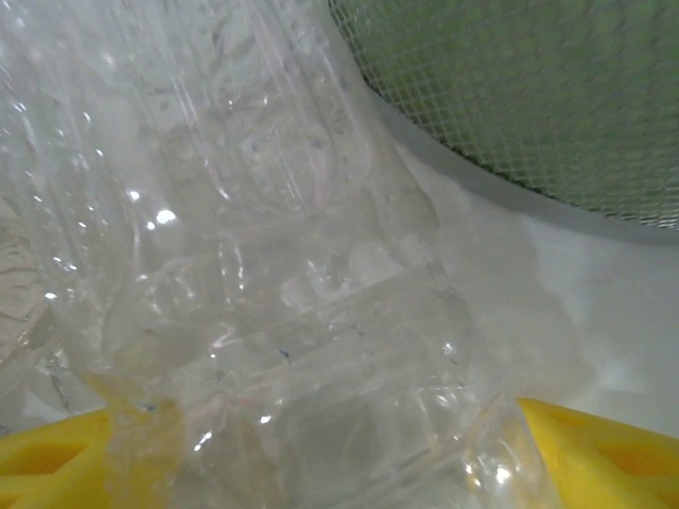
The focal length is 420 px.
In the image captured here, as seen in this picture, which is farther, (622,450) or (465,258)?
(465,258)

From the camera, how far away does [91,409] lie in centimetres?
10.5

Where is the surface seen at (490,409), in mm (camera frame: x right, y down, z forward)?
(36, 37, 100)

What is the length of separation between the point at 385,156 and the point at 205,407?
7.8 cm

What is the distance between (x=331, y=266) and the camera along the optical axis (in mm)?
108

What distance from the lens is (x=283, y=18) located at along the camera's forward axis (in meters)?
0.114

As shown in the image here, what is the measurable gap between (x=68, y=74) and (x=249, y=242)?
7.3 cm

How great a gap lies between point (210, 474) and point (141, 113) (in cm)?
9.6

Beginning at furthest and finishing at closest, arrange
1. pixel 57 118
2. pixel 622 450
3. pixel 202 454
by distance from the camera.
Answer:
1. pixel 57 118
2. pixel 202 454
3. pixel 622 450

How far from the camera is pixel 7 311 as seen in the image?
0.357 feet

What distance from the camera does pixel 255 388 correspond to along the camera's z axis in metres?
0.103

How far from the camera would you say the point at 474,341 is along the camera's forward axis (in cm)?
10.3

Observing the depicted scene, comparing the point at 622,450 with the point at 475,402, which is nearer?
the point at 622,450

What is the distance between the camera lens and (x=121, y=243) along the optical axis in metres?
0.111

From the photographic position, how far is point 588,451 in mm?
67

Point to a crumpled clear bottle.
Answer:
(264,265)

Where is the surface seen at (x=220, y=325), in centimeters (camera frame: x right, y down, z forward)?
(-3.0, 1.7, 10.6)

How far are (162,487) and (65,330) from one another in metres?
0.050
